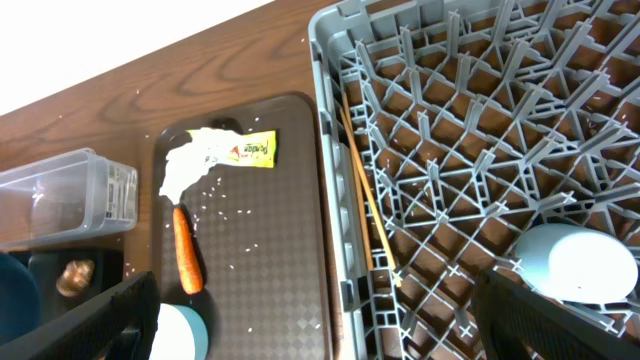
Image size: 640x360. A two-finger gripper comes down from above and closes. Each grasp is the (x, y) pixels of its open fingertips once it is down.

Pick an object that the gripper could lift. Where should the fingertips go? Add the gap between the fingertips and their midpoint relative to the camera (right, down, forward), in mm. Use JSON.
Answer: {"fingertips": [[509, 98], [542, 113]], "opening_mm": 36, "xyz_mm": [232, -80, 358]}

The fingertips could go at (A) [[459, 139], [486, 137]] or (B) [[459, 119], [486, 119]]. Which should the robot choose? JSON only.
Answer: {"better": "B", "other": "misses"}

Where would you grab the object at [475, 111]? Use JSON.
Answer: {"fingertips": [[458, 121], [488, 111]]}

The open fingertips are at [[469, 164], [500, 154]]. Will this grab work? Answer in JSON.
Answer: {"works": false, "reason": "blocked"}

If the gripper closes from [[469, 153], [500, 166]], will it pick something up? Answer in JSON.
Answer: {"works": true}

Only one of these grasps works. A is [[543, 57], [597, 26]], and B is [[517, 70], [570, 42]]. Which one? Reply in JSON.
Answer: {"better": "A", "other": "finger_hits_object"}

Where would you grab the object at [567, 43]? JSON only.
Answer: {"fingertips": [[537, 46], [606, 41]]}

